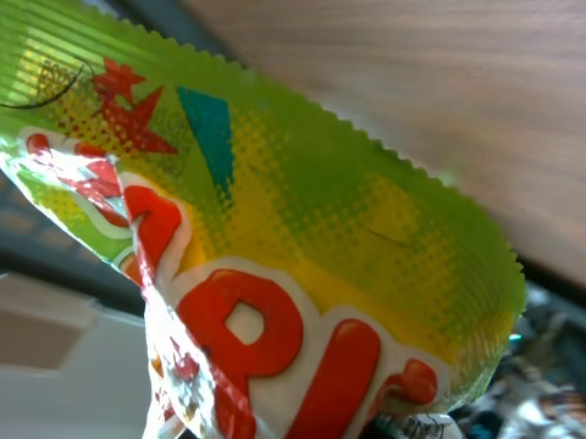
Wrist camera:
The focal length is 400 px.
How far is the spot at pixel [506, 215] from where the picture was taken? Measure in cm.
=> 30.2
What's the depth to the spot at pixel [504, 217]? Measure in cm.
=> 30.6
Which sits closer to the camera, the spot at pixel [137, 103] or the spot at pixel [542, 34], in this frame?
=> spot at pixel [137, 103]
Camera-to-spot at pixel [206, 178] range? Measure in cm.
=> 6.9
nearer the camera? the spot at pixel [281, 35] or the spot at pixel [239, 151]
=> spot at pixel [239, 151]
